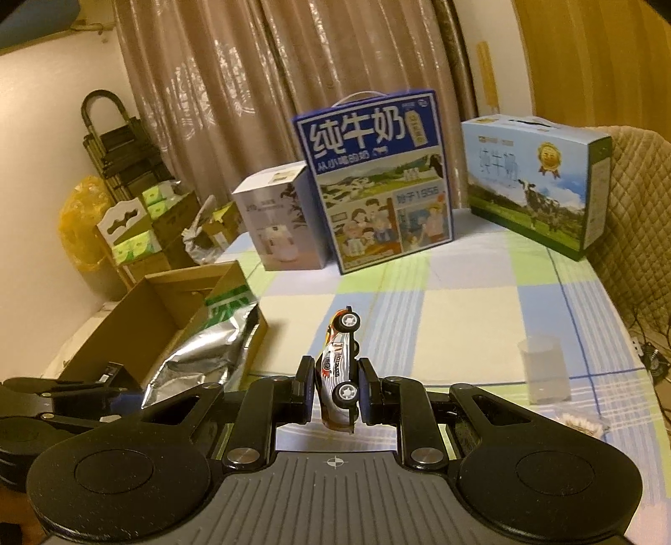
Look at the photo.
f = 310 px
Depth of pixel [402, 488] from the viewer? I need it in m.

Roughly 0.049 metres from the viewpoint.

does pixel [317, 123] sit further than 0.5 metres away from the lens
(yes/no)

no

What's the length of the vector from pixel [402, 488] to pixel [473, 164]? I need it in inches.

About 24.8 inches, straight-line.

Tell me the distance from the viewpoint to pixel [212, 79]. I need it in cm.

The camera is 132.7 centimetres from pixel [212, 79].

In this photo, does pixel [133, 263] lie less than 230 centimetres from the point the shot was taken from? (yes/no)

yes

